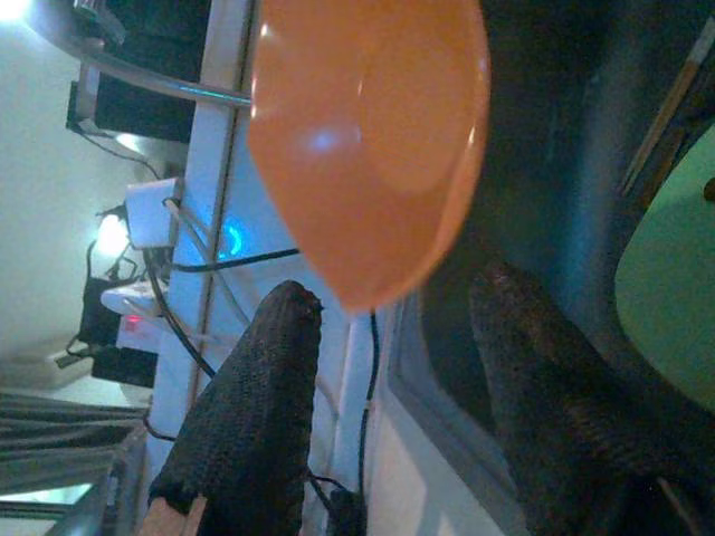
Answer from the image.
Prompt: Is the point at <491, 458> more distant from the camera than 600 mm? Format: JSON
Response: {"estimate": false}

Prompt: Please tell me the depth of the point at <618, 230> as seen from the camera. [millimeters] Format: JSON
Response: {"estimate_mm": 402}

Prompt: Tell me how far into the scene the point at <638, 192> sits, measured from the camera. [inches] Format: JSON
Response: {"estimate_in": 15.5}

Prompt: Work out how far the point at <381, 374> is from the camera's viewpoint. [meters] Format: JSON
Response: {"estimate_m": 0.496}

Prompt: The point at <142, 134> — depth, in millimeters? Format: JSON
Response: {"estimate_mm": 549}

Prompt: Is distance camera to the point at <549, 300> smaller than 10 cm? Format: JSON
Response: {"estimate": true}

